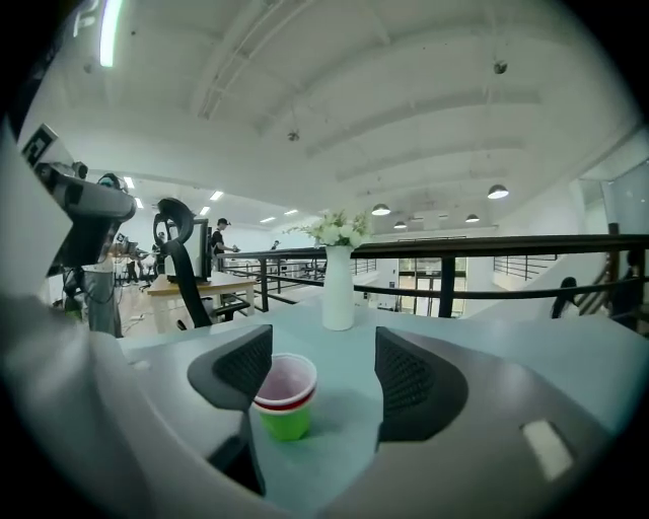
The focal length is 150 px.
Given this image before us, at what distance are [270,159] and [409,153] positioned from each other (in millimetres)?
3409

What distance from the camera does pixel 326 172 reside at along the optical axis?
431.4 cm

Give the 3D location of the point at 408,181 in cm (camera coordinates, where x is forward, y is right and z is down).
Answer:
(424.1, 256.4, -224.7)

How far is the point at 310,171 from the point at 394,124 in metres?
2.426

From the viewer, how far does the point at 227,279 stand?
128.5 centimetres

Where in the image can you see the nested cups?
[284, 396]

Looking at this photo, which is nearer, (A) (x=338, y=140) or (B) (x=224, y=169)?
(B) (x=224, y=169)

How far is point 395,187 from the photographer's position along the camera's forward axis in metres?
4.571

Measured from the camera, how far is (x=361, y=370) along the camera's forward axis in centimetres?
24.2

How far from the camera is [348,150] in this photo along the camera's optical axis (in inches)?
134.07

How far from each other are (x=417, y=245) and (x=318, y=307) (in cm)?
50.3

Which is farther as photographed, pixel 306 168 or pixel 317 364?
pixel 306 168

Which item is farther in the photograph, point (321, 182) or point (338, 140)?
point (321, 182)

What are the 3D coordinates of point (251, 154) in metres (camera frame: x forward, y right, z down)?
(2.707, -1.567, -2.075)

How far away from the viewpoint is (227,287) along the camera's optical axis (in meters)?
1.038

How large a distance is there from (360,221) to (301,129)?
3.413 metres

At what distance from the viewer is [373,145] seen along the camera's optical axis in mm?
3162

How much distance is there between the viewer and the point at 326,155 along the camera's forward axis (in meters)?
3.578
